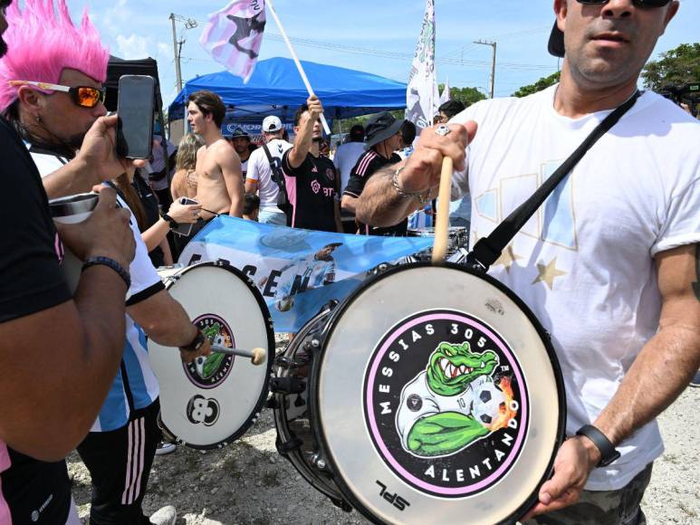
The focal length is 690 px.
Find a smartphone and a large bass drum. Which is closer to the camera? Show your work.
Smartphone: pixel (135, 116), depth ~ 129.8 cm
Large bass drum: pixel (215, 376), depth ~ 157.7 cm
Depths: 129.8 < 157.7
Answer: smartphone
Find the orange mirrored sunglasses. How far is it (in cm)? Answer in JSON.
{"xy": [73, 91], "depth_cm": 123.7}
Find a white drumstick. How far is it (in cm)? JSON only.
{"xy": [243, 353], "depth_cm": 144.0}
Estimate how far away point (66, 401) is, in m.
0.752
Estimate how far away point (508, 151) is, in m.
1.058
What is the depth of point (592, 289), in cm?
99.2
